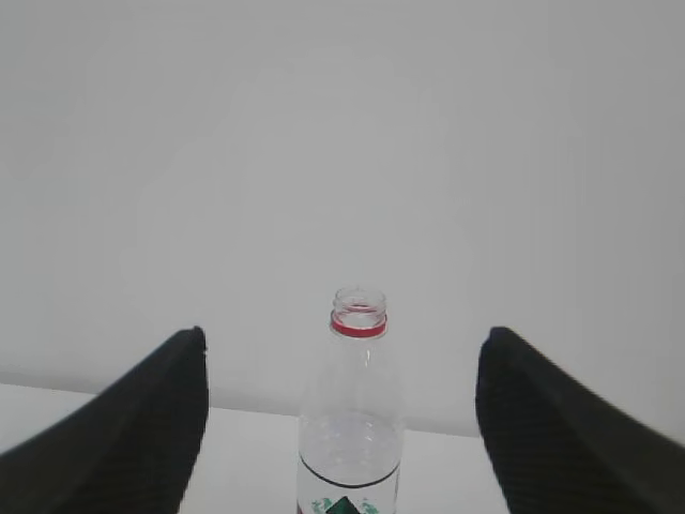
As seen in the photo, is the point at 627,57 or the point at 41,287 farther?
the point at 41,287

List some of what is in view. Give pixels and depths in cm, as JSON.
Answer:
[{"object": "bottle", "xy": [355, 419], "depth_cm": 28.9}]

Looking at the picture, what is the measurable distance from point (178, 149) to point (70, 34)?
12.7 cm

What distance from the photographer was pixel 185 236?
1.669ft

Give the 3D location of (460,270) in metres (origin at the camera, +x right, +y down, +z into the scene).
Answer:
(0.108, 0.031, 0.489)

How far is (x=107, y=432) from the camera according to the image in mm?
77

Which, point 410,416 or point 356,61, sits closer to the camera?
point 356,61

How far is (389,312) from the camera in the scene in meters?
0.511

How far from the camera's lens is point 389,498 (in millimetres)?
300

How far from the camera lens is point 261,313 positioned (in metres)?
0.529

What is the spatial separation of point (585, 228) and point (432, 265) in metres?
0.136

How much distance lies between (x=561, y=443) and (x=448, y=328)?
0.438m

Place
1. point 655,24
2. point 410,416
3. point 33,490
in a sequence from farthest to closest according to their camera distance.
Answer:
point 410,416
point 655,24
point 33,490

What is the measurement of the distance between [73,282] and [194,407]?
49.7 centimetres

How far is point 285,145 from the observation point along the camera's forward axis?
18.36 inches

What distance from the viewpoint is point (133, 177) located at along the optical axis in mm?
493

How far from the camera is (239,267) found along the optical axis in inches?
20.24

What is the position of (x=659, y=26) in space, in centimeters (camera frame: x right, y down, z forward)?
(24.3, -16.3, 40.8)
